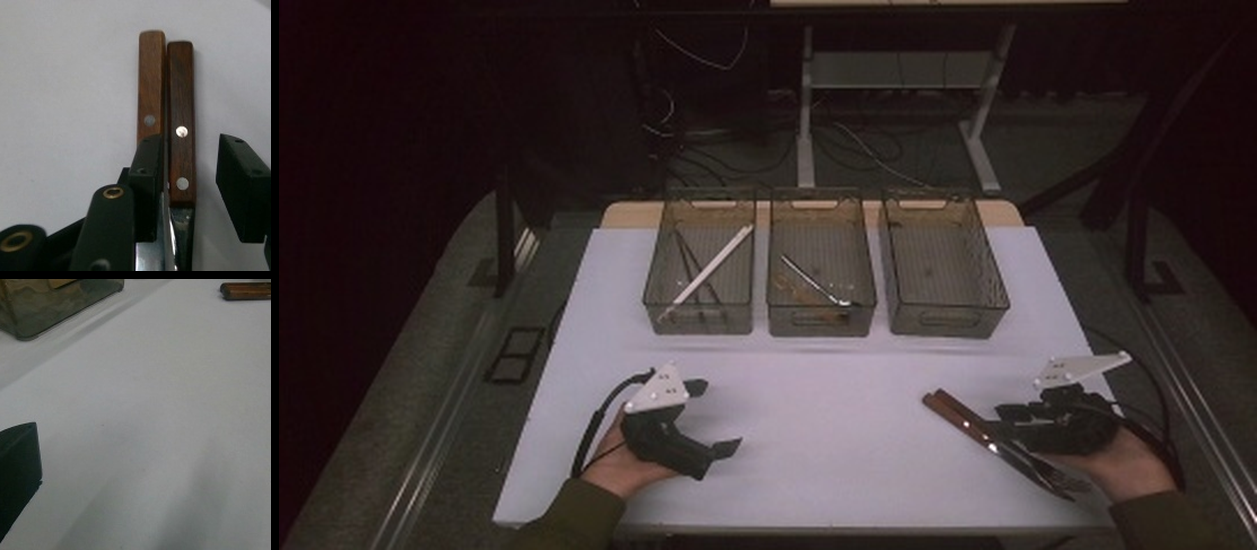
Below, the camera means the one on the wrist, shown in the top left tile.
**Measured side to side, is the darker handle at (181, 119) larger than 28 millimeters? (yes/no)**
no

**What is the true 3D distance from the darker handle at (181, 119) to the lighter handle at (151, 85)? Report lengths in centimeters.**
Around 2.7 centimeters.

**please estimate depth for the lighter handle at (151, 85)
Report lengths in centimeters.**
It's about 13.6 centimeters away.

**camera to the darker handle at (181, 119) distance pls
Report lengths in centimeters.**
Roughly 12.7 centimeters from the viewpoint.

